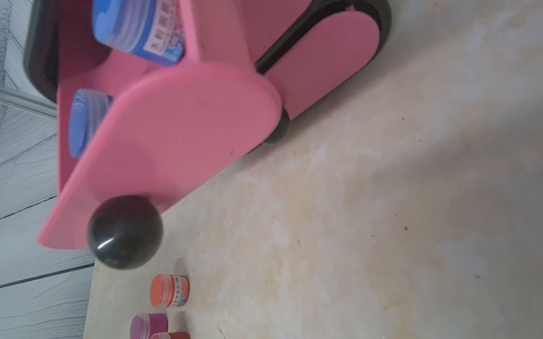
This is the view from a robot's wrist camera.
Depth to the surface at (499,97), please. (in centimeters) Answer: around 14.6cm
Quick one: depth of the surface at (428,132), in centimeters? Answer: around 16.7cm
Camera-to-surface at (409,236) range, in centimeters? Answer: around 16.1cm
Could you work out the distance between the surface at (428,132) and the surface at (79,258), in centimeters? Answer: around 77.5cm
closer to camera: the surface at (433,80) or the surface at (264,246)? Answer: the surface at (433,80)
Where along the depth axis is the surface at (460,108), counting from the camera, in centimeters? Answer: around 15.8cm
